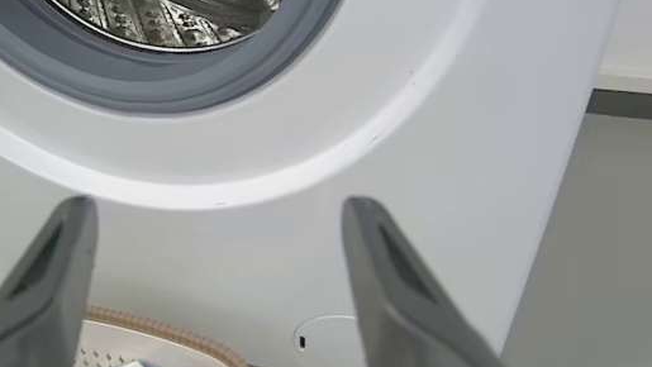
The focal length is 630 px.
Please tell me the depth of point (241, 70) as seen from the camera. Approx. 16.6 inches.
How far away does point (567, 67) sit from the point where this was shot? Approx. 14.5 inches.
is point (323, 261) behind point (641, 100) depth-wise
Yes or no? No.
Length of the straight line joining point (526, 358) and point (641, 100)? Approx. 19.9 inches.
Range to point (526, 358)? Approx. 27.3 inches.
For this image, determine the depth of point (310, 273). Approx. 20.3 inches.
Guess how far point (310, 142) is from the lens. Approx. 17.7 inches.
